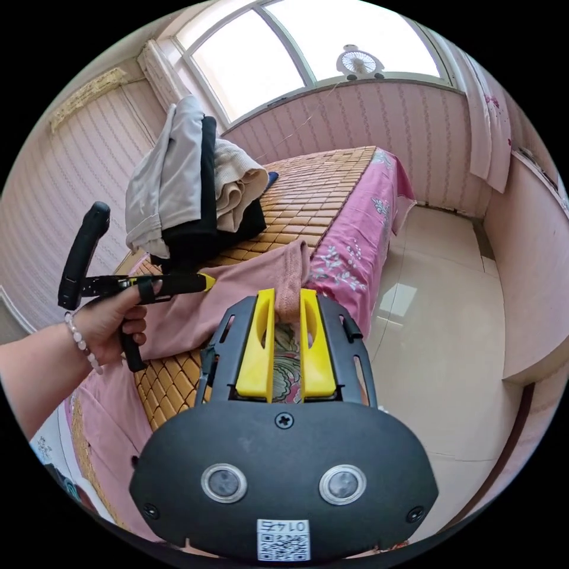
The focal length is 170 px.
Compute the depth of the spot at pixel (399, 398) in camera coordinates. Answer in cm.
46.4 centimetres
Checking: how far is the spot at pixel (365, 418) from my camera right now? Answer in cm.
4.1 centimetres
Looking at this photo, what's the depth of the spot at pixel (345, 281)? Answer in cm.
21.7 centimetres
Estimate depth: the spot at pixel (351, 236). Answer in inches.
9.8 inches
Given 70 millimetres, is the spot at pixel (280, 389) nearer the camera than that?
nope
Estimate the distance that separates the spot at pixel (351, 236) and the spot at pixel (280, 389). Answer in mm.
241 millimetres
